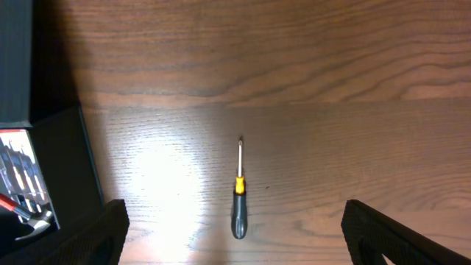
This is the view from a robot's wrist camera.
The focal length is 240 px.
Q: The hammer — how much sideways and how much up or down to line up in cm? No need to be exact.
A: left: 24 centimeters, down: 15 centimeters
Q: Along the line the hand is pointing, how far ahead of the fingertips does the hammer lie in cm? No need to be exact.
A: approx. 14 centimeters
